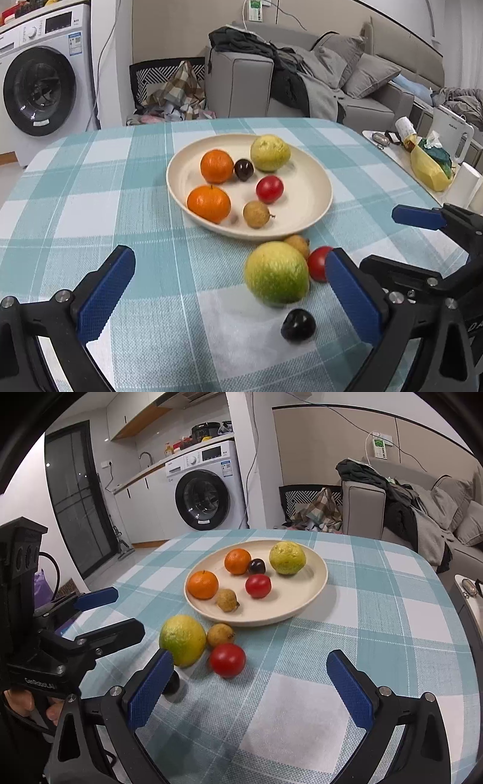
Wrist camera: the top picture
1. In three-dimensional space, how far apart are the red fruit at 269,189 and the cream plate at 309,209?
6.5 cm
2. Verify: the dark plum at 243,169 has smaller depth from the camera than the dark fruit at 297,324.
no
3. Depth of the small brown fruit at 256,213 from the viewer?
27.0 cm
